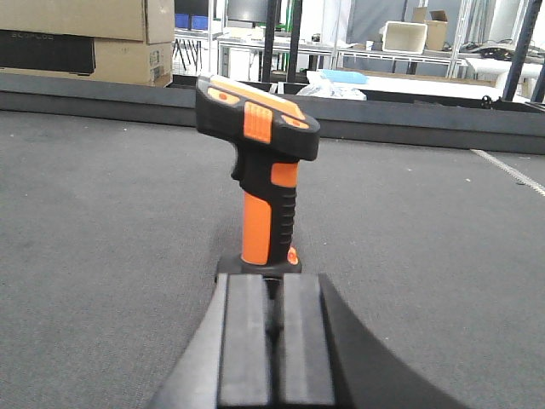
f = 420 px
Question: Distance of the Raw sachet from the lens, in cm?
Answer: Can't see any Raw sachet

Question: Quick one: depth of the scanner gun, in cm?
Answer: 35.1

